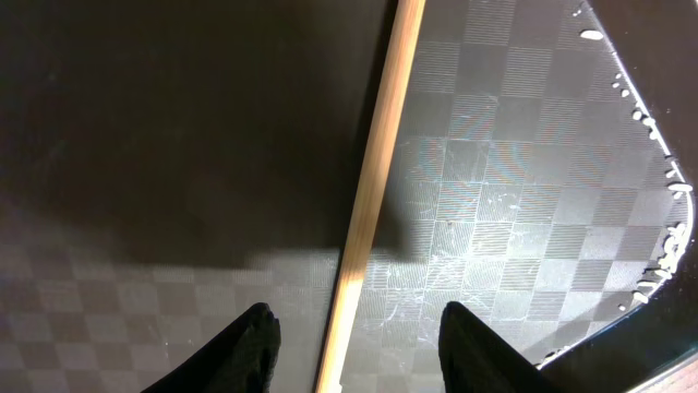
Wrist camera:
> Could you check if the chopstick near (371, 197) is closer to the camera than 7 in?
yes
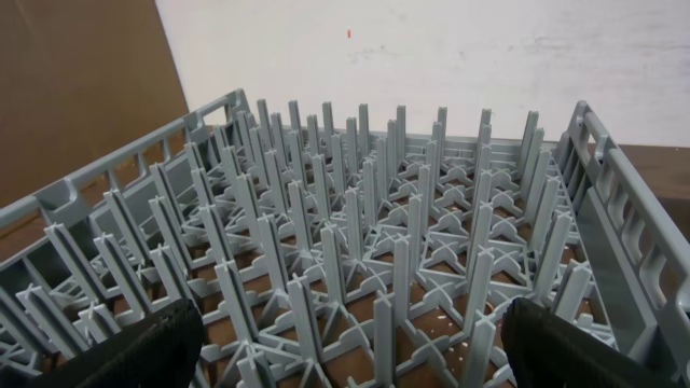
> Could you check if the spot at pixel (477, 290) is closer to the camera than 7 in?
no
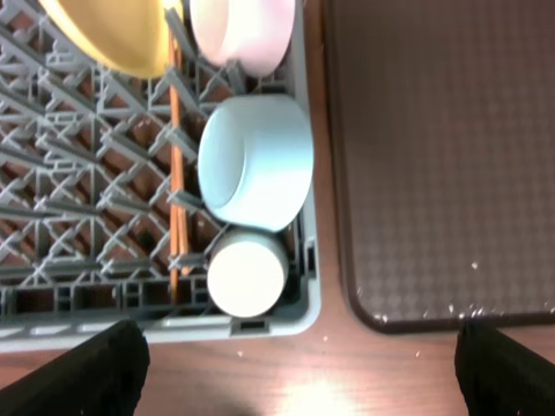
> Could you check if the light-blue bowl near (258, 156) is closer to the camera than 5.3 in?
no
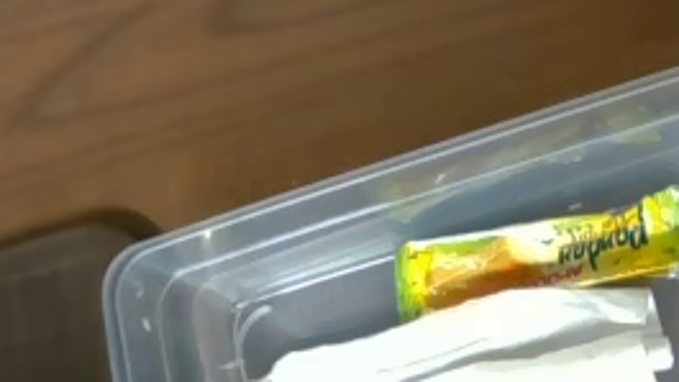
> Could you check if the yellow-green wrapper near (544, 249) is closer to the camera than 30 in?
yes
